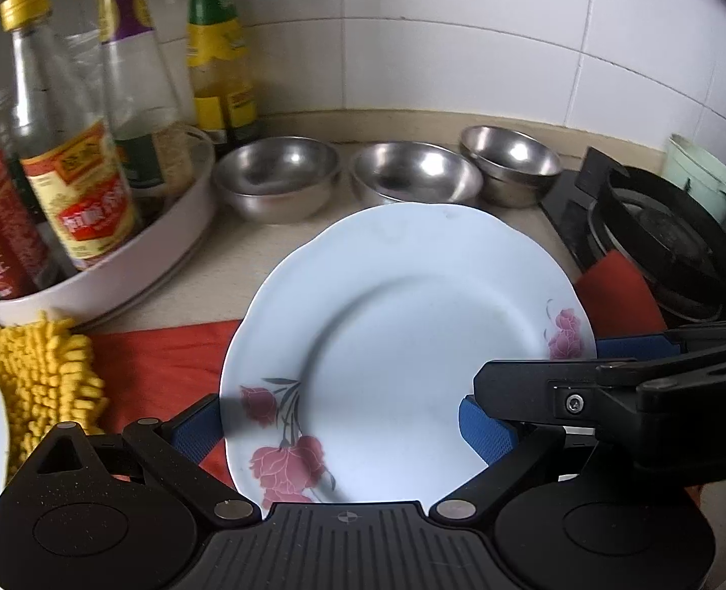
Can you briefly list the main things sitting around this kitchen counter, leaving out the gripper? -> Plate, metal bowls, bottles, red cloth, yellow fuzzy cloth, stove burner
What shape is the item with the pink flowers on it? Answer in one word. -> Round
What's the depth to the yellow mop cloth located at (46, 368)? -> around 0.189 m
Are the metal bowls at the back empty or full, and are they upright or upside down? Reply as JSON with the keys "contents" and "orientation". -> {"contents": "empty", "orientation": "upright"}
